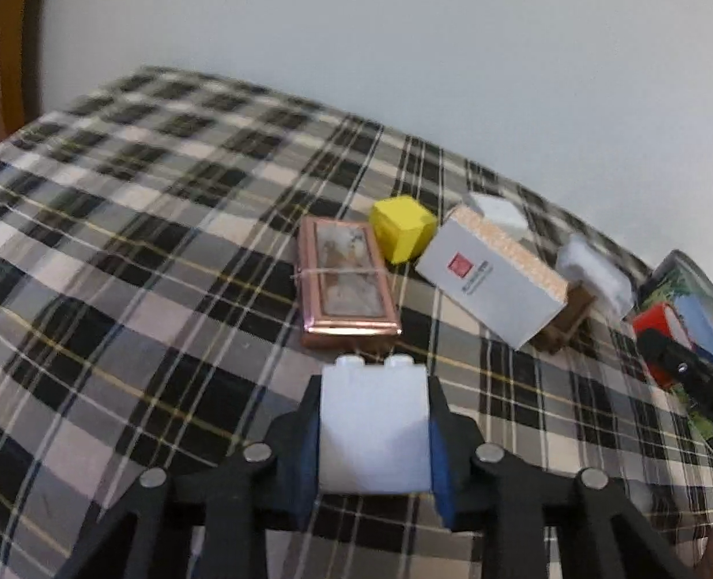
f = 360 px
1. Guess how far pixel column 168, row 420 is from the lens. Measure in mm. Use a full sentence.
The distance from the camera to pixel column 168, row 420 is 112 millimeters.
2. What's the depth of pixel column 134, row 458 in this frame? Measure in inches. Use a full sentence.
Seen from the camera, pixel column 134, row 458 lies at a depth of 3.8 inches.
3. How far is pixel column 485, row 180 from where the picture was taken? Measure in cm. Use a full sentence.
The camera is separated from pixel column 485, row 180 by 35.2 centimeters.
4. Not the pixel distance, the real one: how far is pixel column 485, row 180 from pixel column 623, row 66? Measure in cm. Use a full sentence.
A straight line from pixel column 485, row 180 to pixel column 623, row 66 would be 23.2 centimeters long.
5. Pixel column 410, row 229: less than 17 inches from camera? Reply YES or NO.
YES.
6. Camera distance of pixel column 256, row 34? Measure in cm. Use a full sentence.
Pixel column 256, row 34 is at a depth of 32.3 centimeters.
